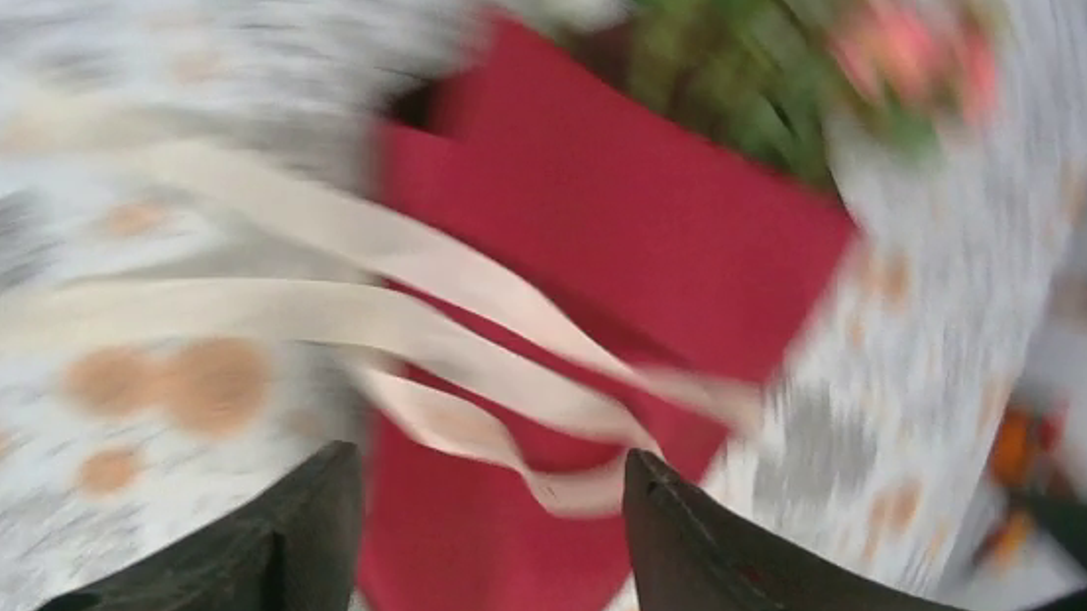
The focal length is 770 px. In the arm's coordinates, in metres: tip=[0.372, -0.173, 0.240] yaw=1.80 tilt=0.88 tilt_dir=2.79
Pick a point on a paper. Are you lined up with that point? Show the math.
Paper: at (649, 244)
Spot straight below the gripper: (218, 337)
Gap right in the picture ~ 0.205 m
Gap up in the picture ~ 0.037 m
Picture right, in the arm's axes = (cos(yaw), sin(yaw)) = (cos(1.80), sin(1.80)) = (-0.227, 0.974)
Picture up, in the arm's axes = (-sin(yaw), cos(yaw)) = (-0.974, -0.227)
Move = gap right * picture right + gap up * picture up = 0.205 * (-0.227, 0.974) + 0.037 * (-0.974, -0.227) = (-0.083, 0.191) m
Target = tip + move = (0.372, -0.173) + (-0.083, 0.191) = (0.289, 0.018) m
Distance to move = sqrt((-0.083)**2 + 0.191**2) = 0.208 m
Lined up (within 0.02 m)? 0.208 >= 0.02, so no
